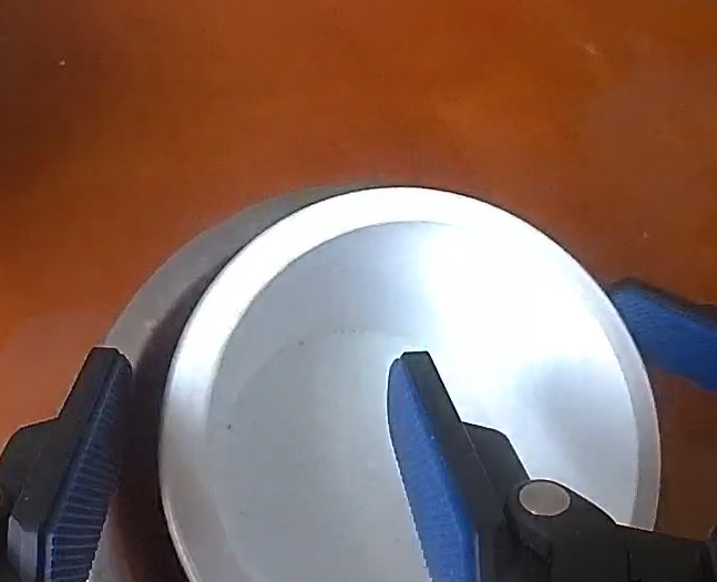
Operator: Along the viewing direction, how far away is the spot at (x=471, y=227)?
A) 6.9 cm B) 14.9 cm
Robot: B
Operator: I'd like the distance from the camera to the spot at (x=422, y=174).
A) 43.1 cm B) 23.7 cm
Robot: B
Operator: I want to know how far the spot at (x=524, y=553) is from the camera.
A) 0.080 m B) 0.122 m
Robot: A
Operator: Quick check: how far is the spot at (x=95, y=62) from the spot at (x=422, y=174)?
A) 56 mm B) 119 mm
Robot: B
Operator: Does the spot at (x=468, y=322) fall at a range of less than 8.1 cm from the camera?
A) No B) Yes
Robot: A
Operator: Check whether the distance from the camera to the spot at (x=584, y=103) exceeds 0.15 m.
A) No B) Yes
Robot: B
